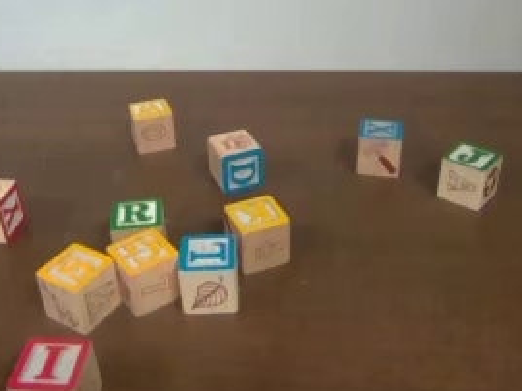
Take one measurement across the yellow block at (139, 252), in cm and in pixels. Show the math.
True size ≈ 3.0 cm
Edge pixels: (116, 261), (169, 242)
Apparent size = sqrt((169 - 116)^2 + (261 - 242)^2) = 56 px
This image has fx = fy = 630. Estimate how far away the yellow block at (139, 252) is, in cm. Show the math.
Distance from the camera = focal length * true size / apparent size = 630 * 3.0 / 56 = 33.8 cm
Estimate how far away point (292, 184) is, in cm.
44.9
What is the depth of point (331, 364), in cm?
30.9
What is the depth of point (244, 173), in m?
0.44
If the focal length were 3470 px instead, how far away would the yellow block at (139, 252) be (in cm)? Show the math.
Distance from the camera = focal length * true size / apparent size = 3470 * 3.0 / 56 = 185.9 cm
